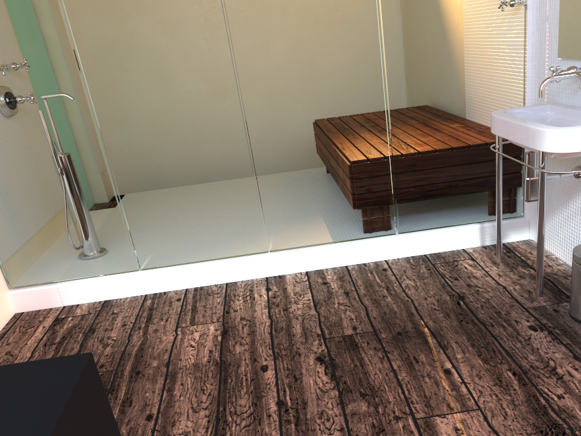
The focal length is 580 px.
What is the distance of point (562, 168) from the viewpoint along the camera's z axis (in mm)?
2667

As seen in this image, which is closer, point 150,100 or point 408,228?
point 150,100

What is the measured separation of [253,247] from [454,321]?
1.13 meters

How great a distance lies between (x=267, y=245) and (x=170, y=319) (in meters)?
0.63

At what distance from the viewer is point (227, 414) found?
1.98 meters

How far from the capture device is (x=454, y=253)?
3061 millimetres

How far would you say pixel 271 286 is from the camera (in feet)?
9.68

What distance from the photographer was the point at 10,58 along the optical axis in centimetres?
266

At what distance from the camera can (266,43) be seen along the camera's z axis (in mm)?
2726

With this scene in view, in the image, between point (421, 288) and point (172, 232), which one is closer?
point (421, 288)

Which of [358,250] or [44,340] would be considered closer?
[44,340]

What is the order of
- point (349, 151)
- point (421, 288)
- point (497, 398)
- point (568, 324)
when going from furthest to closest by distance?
point (349, 151), point (421, 288), point (568, 324), point (497, 398)

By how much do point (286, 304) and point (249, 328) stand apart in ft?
0.83

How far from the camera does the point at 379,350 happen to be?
2.24 meters

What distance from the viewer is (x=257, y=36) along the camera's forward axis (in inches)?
107

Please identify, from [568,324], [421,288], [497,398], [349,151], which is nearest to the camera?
[497,398]

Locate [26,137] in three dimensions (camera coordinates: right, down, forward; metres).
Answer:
(-1.23, -0.37, 2.77)

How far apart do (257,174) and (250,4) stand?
2.53 feet

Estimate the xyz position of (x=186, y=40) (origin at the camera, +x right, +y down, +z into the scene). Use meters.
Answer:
(-0.47, -0.80, 2.70)

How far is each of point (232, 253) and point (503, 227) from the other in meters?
1.44

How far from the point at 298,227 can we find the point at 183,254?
2.01 ft

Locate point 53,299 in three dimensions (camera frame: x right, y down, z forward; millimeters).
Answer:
(-1226, 423, 3040)

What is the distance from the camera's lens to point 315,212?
300cm
